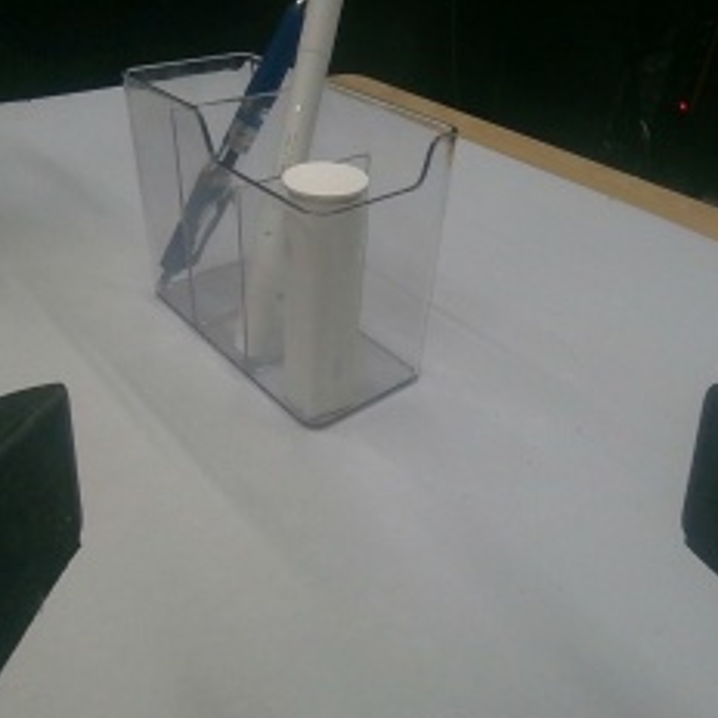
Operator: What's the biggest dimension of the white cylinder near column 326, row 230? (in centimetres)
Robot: 8.9
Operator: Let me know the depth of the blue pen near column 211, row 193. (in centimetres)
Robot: 23.9
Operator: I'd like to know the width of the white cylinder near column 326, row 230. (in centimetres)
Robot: 2.5
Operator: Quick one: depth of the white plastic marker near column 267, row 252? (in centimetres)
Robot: 22.2
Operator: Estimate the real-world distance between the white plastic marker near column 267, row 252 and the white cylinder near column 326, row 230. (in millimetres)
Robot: 27
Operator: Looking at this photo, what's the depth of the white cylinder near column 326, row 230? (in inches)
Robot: 8.0
